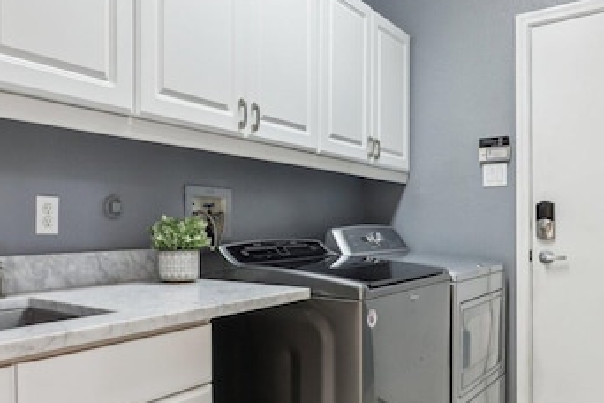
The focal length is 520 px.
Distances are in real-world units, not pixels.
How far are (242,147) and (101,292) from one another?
27.7 inches

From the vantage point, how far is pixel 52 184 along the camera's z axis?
156 cm

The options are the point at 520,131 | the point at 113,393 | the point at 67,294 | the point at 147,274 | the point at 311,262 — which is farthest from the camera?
the point at 520,131

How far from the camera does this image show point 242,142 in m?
1.85

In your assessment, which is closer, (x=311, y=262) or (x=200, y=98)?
(x=200, y=98)

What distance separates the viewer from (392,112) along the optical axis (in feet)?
9.21

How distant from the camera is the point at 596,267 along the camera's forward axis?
2509 millimetres

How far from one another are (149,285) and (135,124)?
0.51 meters

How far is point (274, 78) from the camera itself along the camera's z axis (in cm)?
195

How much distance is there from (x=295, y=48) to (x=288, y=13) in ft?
0.44

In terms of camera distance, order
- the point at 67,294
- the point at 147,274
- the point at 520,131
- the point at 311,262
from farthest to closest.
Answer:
the point at 520,131 > the point at 311,262 > the point at 147,274 > the point at 67,294

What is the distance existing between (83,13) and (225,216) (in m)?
1.02

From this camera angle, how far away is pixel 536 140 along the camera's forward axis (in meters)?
2.67

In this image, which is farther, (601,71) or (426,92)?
(426,92)

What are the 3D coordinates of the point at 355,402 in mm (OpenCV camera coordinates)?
(155, 590, 1520)

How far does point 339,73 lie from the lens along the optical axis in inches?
92.1

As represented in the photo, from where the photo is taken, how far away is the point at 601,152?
251 centimetres

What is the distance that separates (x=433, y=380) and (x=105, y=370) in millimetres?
1340

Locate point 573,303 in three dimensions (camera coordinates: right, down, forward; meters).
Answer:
(1.30, 0.49, 2.55)

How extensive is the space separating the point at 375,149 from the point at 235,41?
109 centimetres

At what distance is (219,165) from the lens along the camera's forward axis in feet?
7.10

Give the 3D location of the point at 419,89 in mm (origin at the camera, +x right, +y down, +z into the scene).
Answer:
(666, -641, 3024)

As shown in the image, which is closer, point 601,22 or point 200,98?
point 200,98
